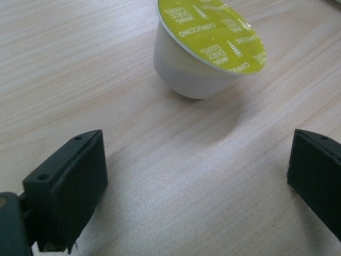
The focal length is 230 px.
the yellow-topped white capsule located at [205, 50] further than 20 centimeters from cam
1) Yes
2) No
2
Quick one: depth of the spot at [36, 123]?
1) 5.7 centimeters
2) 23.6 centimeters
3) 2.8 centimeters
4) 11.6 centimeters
4
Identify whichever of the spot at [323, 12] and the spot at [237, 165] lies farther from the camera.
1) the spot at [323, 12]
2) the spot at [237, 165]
1
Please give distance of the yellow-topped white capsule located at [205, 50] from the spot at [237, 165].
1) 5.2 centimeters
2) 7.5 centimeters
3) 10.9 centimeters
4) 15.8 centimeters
1
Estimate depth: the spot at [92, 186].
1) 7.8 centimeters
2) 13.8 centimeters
1
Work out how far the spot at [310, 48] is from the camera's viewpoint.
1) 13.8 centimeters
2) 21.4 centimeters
1
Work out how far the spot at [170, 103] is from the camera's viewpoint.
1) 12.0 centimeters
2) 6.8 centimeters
1
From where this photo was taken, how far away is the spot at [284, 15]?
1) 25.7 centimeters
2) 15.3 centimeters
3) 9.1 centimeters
2
